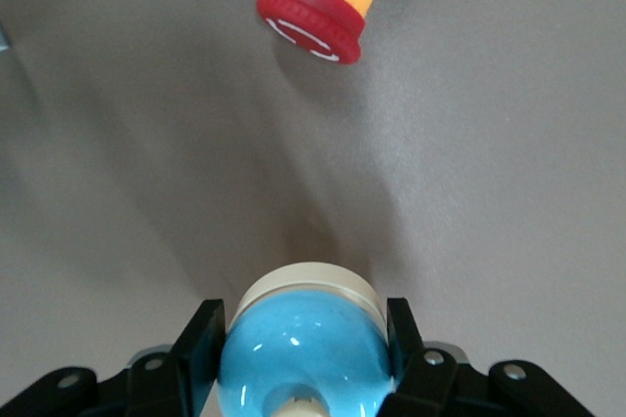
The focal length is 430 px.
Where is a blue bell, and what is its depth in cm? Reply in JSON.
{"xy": [305, 358], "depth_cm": 12.5}
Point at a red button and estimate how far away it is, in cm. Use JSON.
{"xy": [320, 9], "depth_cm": 13.2}
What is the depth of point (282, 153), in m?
0.168
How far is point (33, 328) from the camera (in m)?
0.173
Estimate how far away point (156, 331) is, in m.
0.177
